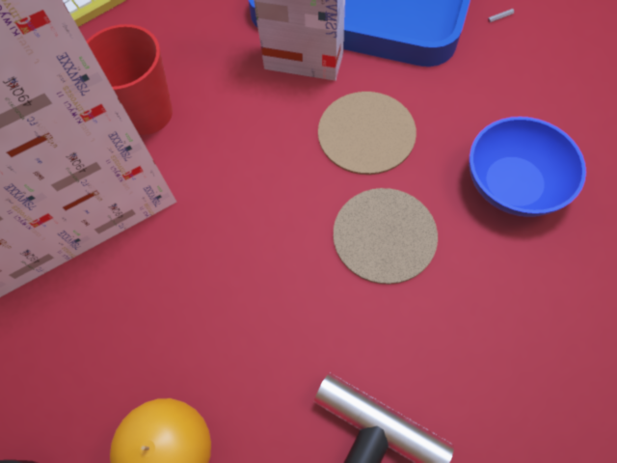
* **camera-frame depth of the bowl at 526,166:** 52.0 cm.
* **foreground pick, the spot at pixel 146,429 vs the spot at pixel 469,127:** The spot at pixel 146,429.
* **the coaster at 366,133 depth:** 54.2 cm.
